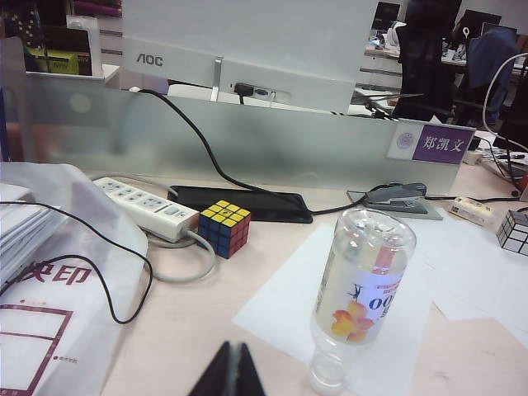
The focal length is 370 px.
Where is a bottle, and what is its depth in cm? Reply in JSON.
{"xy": [362, 289], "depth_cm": 30.4}
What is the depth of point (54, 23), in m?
0.815
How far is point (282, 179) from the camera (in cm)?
80.1
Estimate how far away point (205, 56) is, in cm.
82.8
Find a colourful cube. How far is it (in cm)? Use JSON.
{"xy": [223, 227], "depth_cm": 53.3}
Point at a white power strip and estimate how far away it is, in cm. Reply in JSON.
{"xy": [144, 207], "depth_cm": 56.4}
